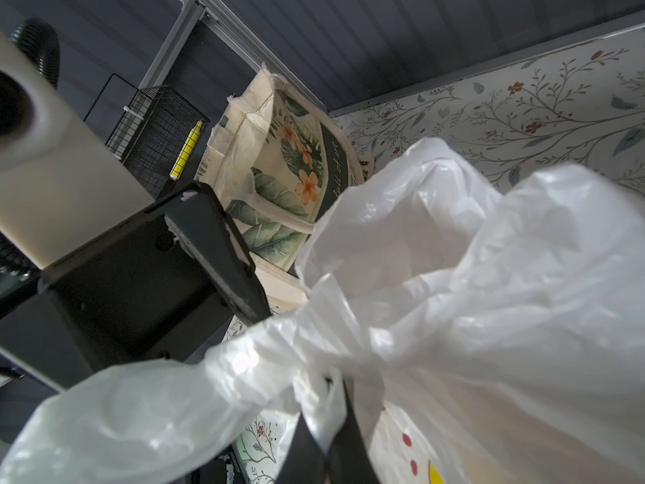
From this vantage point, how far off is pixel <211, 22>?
Roughly 0.612 metres

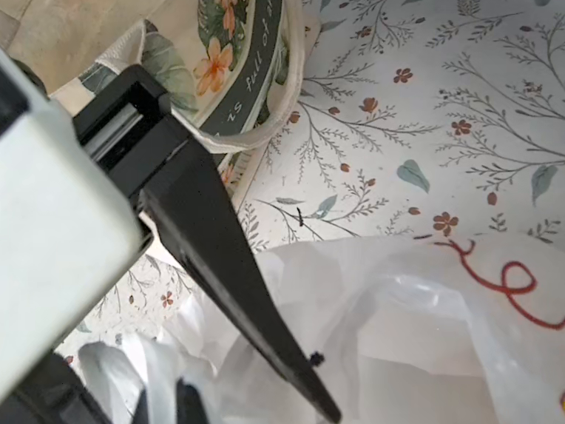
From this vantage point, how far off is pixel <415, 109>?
Roughly 0.472 metres

